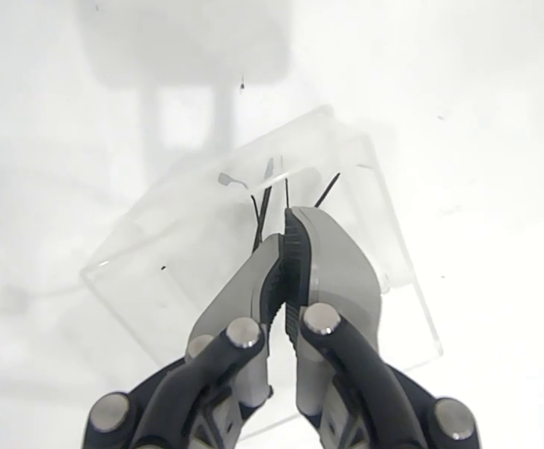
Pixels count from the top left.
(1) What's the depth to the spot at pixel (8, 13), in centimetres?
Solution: ~11.1cm
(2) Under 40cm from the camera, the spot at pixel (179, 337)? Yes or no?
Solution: Yes
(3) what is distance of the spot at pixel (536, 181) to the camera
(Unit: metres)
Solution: ~0.156m
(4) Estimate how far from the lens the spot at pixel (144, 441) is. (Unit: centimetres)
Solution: ~6.2cm
